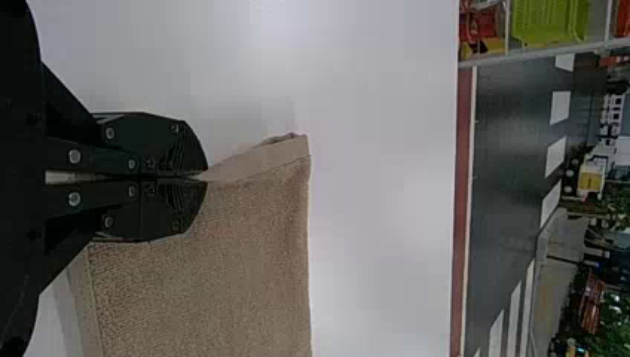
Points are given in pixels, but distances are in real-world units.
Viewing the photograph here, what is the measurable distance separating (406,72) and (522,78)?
13.877ft

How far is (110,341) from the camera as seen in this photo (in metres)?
0.187

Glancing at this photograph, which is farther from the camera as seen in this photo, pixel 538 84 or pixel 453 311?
pixel 538 84

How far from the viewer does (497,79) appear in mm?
3138

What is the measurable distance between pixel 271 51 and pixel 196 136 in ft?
0.298

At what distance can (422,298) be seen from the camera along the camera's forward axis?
49.6 centimetres

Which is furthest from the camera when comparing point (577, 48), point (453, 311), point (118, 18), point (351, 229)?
point (453, 311)

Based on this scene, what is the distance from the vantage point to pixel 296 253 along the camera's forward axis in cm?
29.0

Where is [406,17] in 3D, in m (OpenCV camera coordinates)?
(0.108, -0.190, 0.380)

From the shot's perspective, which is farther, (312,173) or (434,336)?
(434,336)

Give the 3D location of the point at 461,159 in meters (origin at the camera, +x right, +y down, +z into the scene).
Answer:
(1.227, -0.144, 2.694)

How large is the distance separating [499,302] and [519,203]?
1293mm

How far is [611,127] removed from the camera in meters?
8.767

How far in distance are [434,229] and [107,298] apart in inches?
17.27

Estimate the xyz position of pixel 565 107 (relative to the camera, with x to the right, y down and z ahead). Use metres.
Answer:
(4.715, -1.305, 6.001)

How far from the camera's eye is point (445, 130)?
48.8 cm

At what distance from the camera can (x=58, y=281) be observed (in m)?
0.168

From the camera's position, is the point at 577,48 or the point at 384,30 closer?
the point at 384,30

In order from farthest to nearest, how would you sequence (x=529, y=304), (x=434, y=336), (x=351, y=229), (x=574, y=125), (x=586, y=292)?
(x=586, y=292)
(x=574, y=125)
(x=529, y=304)
(x=434, y=336)
(x=351, y=229)

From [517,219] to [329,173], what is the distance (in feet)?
15.555

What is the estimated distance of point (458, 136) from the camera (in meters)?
2.601

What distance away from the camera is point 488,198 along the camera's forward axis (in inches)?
127.79

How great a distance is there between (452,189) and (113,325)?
1.624ft
